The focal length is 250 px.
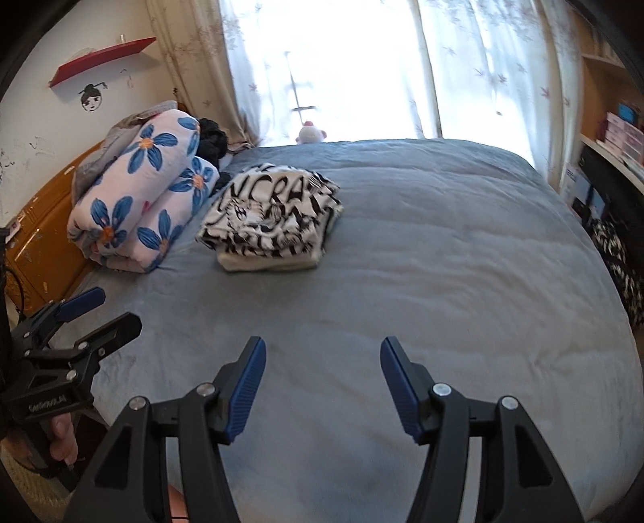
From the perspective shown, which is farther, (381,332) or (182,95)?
(182,95)

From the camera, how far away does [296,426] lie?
1.082 ft

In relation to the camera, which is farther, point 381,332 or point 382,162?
point 382,162

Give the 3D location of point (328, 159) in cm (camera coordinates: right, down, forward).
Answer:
(2.3, -52.1, 100.9)

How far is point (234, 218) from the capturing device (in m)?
0.544

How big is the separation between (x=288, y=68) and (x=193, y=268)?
4.000ft

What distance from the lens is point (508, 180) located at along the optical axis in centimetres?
68.4

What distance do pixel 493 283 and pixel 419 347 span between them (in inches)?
9.25

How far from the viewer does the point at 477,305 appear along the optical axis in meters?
0.412

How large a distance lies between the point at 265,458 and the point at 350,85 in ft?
4.910

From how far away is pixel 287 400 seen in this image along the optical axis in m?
0.363

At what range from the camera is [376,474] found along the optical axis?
0.256m

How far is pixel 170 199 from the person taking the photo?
2.502ft

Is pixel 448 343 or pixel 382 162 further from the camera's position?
pixel 382 162

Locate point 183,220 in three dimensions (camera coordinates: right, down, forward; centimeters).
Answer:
(-54.3, -21.7, 82.8)

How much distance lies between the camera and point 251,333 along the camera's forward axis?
47.2 centimetres

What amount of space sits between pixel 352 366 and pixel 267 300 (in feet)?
0.787
